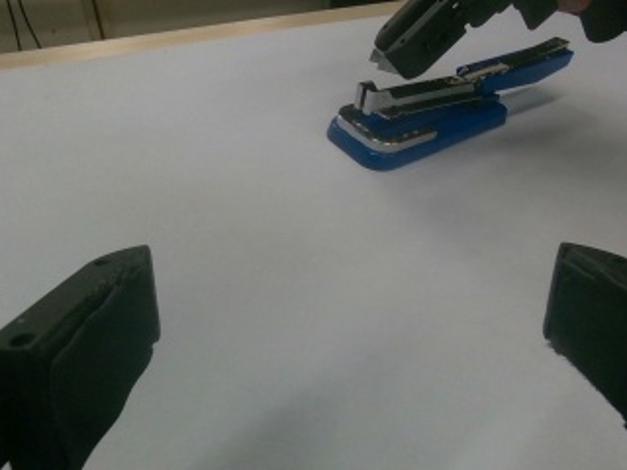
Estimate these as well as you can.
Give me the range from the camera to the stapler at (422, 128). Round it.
11 inches
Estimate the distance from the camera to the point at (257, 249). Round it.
8 inches
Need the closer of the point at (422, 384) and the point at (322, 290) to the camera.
the point at (422, 384)
